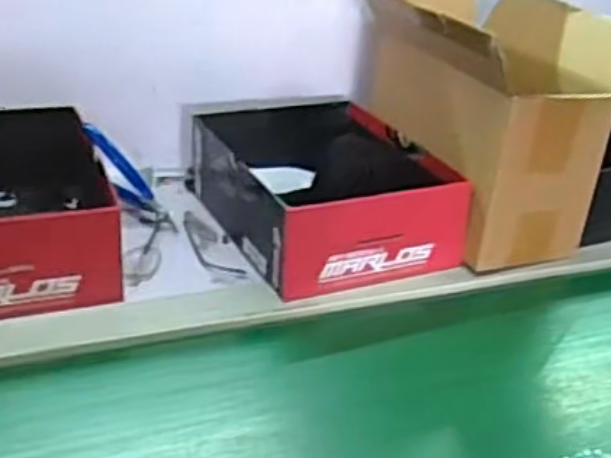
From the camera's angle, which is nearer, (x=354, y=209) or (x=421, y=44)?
(x=354, y=209)

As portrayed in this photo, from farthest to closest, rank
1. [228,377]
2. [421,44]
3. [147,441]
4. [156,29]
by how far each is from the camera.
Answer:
[156,29] → [421,44] → [228,377] → [147,441]

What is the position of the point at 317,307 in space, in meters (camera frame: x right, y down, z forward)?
(0.011, 0.070, 0.751)

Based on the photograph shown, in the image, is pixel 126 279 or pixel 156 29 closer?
pixel 126 279

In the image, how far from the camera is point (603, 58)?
0.80 m

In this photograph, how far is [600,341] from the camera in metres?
0.71

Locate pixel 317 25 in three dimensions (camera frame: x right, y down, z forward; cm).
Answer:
(1.4, -21.7, 92.0)

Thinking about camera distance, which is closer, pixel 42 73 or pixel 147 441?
pixel 147 441

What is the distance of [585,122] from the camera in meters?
0.76

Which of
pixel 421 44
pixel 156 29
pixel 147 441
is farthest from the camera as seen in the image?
pixel 156 29

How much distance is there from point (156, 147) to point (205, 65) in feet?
0.34

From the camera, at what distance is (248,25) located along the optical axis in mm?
916

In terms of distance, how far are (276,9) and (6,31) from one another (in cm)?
28.4

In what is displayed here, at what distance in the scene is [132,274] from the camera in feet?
2.50

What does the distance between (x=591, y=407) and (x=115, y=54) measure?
60.9 centimetres

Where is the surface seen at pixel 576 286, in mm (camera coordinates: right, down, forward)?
(280, 59, 859)

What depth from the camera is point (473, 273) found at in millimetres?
797

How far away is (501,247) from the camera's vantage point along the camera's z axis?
2.592 ft

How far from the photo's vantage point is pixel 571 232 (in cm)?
81.8

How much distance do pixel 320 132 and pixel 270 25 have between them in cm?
12.7

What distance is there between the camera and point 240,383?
68.5 centimetres

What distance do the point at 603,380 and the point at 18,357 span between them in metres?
0.48

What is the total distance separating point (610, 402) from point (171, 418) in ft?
1.10
